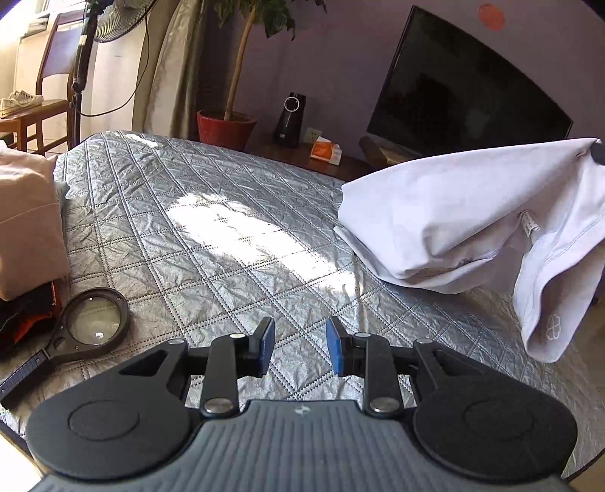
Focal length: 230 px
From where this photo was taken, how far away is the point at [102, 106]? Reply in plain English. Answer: I'd say 0.86 meters.
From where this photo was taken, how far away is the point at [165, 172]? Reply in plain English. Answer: I'd say 0.44 meters.
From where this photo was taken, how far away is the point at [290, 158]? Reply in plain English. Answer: I'd say 1.09 meters.
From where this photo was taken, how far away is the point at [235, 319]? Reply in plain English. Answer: I'd say 0.26 meters.
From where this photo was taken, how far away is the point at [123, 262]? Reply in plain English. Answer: I'd say 0.26 meters.
